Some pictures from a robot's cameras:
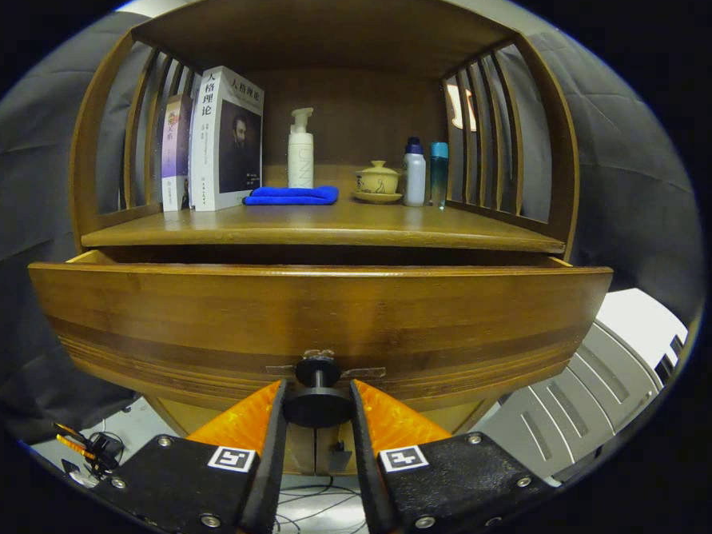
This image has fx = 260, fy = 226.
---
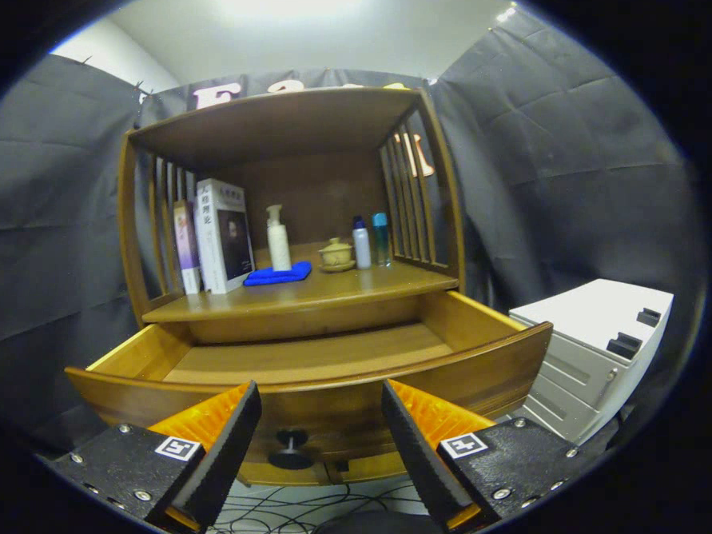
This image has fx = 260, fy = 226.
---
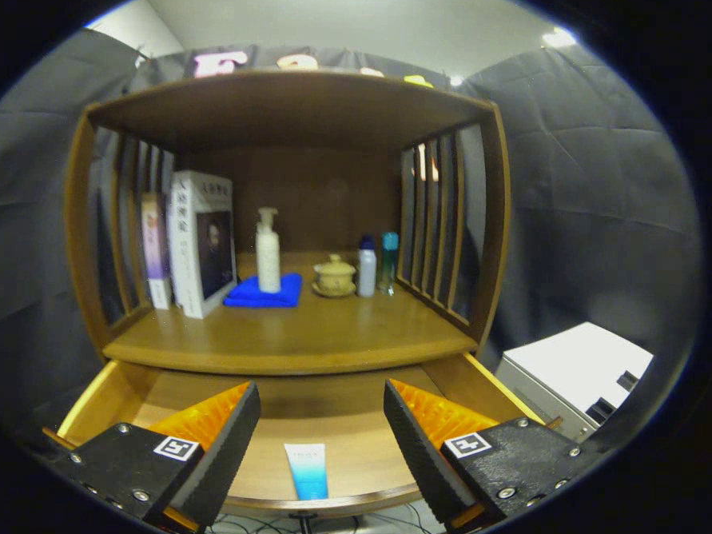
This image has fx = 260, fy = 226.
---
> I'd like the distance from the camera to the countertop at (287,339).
About 33.3 cm.
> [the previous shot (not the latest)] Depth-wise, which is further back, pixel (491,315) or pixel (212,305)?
Pixel (212,305).
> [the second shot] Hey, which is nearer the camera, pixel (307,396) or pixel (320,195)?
Pixel (307,396).
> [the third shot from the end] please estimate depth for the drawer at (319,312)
About 13.7 cm.
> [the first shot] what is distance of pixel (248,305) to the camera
About 13.2 cm.
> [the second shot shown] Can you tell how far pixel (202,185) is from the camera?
About 44.3 cm.
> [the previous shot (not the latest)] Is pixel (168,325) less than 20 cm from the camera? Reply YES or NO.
NO.
